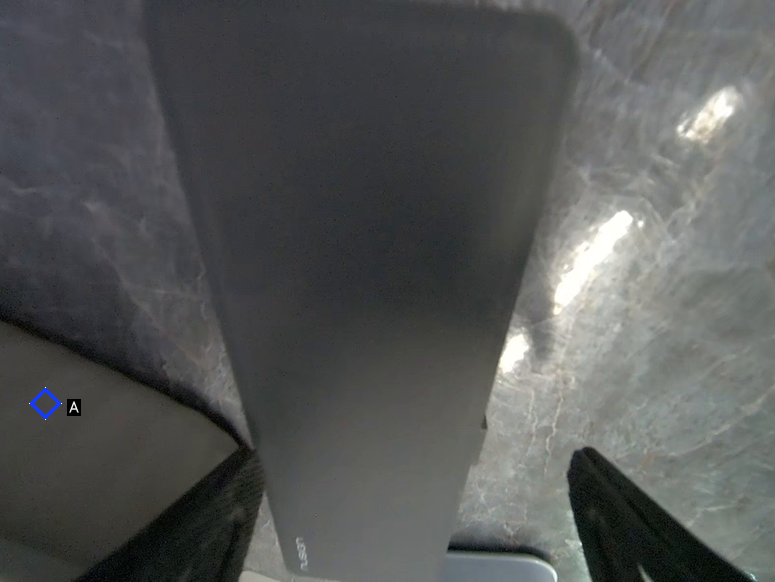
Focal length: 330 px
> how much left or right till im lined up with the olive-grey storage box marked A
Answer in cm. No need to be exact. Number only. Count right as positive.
-11
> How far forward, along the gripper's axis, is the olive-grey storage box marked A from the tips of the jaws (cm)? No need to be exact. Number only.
1
